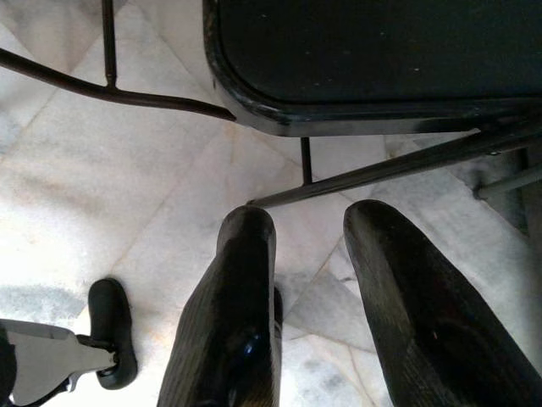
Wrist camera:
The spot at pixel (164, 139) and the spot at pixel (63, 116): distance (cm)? 21.3 centimetres
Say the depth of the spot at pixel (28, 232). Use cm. 65.9 centimetres
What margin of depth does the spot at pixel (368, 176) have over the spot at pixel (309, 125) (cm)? 14.5 centimetres
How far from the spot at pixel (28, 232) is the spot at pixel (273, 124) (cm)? 63.7 centimetres
